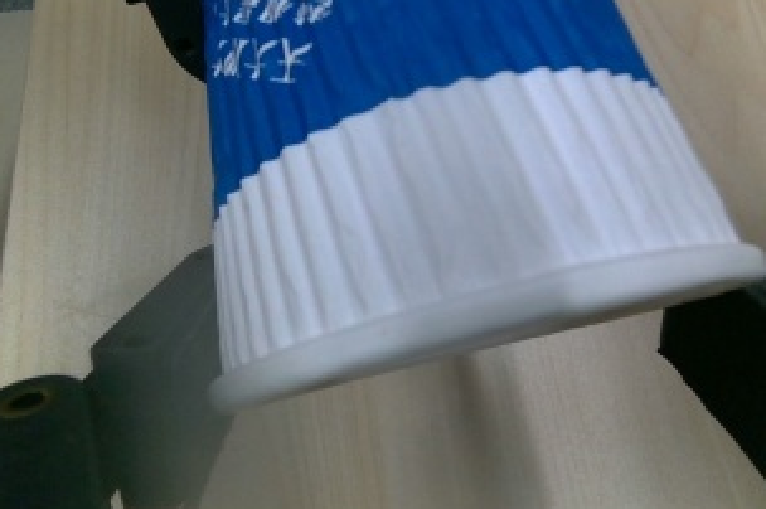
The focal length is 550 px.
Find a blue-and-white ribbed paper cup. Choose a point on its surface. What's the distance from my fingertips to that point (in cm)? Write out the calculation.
Where the fingertips would meet: pixel (455, 265), depth ≈ 11.2 cm
Blue-and-white ribbed paper cup: pixel (469, 202), depth ≈ 5.0 cm
Forward = object depth - fingertip depth = 5.0 - 11.2 = -6.2 cm
Right of the fingertips ≈ -0.4 cm
Down from the fingertips ≈ -0.9 cm
Straight-line distance = √(forward² + right² + down²) = √((-6.2)² + (-0.4)² + (-0.9)²) = 6.3 cm
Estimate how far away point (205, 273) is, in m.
0.082
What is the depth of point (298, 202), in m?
0.061
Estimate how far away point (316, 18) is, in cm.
6.5
